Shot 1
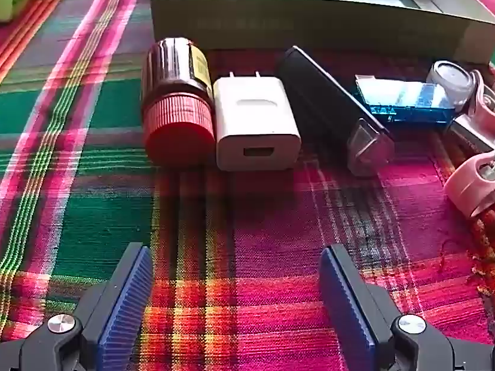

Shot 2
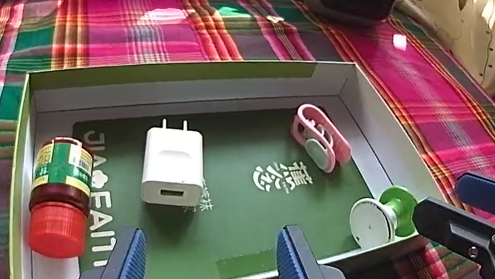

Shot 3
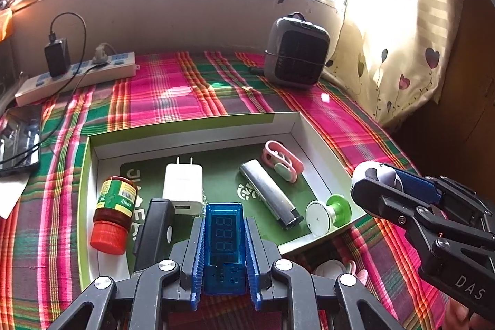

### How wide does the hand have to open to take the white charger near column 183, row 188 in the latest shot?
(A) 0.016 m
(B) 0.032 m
(B)

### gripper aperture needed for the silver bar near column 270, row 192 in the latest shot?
0.021 m

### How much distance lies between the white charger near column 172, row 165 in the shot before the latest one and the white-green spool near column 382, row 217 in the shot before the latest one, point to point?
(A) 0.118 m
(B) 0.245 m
(A)

